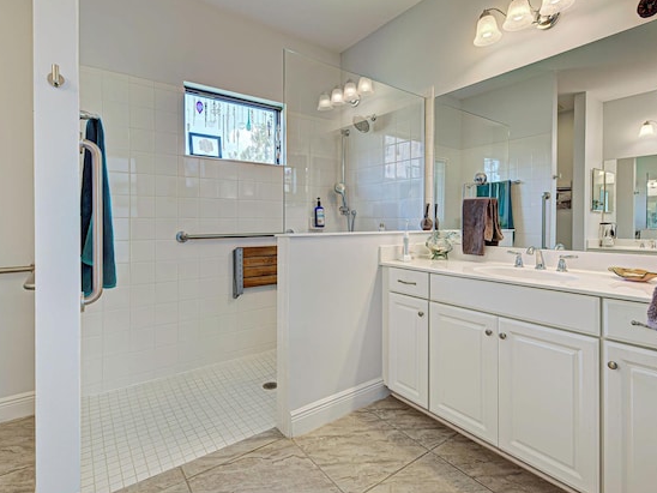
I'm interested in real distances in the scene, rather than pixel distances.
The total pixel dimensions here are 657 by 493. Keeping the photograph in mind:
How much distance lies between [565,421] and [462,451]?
1.80ft

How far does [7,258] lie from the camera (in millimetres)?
1830

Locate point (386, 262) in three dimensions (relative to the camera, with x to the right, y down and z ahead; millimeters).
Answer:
(355, 96, 2126)

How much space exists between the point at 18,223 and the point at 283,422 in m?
1.81

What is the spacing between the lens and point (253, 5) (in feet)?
8.30

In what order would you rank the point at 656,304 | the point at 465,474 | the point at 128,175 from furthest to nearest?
the point at 128,175 > the point at 465,474 > the point at 656,304

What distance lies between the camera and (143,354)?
236cm

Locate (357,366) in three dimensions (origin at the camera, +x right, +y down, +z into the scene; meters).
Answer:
(0.17, 0.72, 2.07)

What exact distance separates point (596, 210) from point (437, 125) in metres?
1.16

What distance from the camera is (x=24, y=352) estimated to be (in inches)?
75.0

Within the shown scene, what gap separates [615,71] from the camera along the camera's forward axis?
1.64m

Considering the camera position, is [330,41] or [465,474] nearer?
[465,474]

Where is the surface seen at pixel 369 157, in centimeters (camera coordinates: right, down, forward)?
(29, -63, 243)

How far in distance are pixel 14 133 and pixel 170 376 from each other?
1.77 meters

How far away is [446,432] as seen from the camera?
1.84 meters

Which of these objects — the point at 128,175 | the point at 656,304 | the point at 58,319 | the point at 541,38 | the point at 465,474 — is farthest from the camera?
the point at 128,175

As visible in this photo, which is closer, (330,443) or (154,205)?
(330,443)

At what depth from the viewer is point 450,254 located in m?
2.38

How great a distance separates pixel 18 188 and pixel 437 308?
234 cm

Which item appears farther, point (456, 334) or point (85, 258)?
point (456, 334)

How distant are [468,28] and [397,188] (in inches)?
43.7

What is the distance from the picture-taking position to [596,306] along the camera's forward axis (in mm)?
1242

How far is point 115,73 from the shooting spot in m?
2.19
